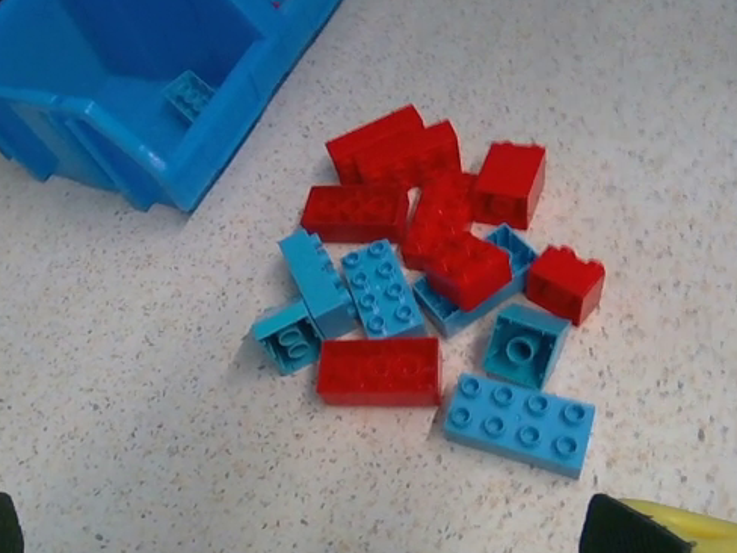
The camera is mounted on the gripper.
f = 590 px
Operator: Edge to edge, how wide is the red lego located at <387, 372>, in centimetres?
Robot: 3.5
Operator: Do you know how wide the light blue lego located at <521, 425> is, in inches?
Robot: 1.3
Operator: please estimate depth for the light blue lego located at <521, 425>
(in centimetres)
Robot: 27.6
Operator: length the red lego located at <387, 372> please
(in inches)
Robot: 2.5
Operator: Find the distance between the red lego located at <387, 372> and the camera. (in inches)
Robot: 12.2
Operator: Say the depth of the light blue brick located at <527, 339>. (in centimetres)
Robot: 29.0
